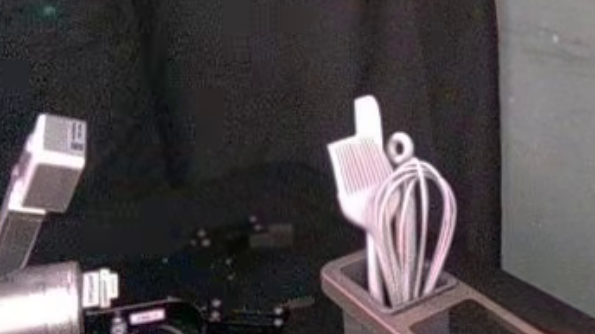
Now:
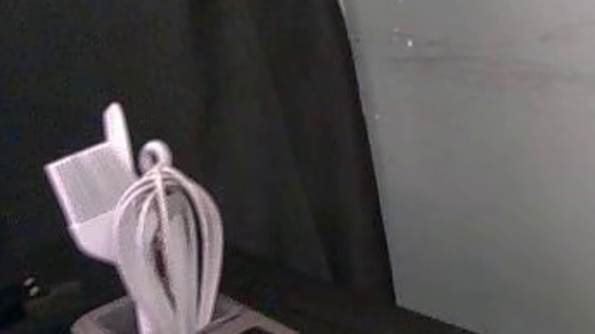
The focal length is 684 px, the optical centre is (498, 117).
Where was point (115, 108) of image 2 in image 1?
[371, 100]
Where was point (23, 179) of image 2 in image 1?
[210, 118]
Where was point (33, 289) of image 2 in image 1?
[257, 226]
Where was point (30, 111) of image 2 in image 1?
[223, 60]
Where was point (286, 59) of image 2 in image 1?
[438, 39]
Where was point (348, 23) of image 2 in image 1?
[498, 11]
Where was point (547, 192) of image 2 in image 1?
out of view
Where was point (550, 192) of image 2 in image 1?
out of view
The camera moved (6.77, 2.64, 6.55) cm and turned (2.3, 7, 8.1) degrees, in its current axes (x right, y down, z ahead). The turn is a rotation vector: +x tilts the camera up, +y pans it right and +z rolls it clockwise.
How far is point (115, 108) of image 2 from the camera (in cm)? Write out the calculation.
Match in image 1: (371, 100)
Lens distortion: small
Corrected for the turn = (371, 100) rotated by (-2.3, -7, -8.1) degrees = (283, 152)
Parallax in x = 283 - 115 = 168 px
Pixels from centre = 283 - 498 = -215 px
Depth = (focal length × move right - pixels from centre × move ahead) / parallax = (684 × 6.77 - (-215) × 6.55) / 168 = (4630.68 - (-1408.25)) / 168 = 6038.93 / 168 = 35.9 cm
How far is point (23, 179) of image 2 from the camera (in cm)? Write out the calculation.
Match in image 1: (210, 118)
Lens distortion: too large to triangulate
Depth by eye ≈ 78.5 cm
